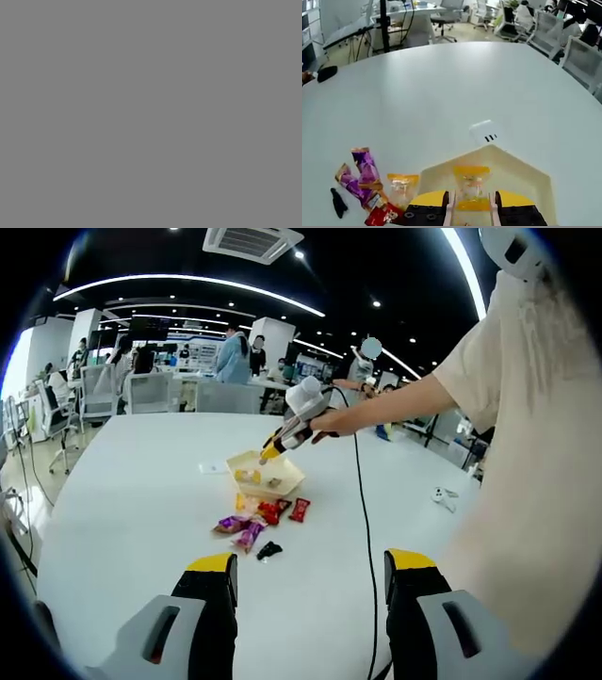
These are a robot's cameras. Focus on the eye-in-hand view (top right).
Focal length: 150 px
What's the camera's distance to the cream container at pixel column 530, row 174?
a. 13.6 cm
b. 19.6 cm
b. 19.6 cm
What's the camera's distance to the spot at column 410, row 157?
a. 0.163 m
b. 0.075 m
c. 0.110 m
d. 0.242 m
d. 0.242 m
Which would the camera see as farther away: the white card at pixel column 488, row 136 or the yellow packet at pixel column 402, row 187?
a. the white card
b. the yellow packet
a. the white card
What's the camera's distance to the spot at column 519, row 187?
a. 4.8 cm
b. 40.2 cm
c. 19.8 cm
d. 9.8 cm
c. 19.8 cm
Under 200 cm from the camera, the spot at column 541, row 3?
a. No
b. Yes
a. No
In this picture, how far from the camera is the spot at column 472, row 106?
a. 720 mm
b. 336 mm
b. 336 mm
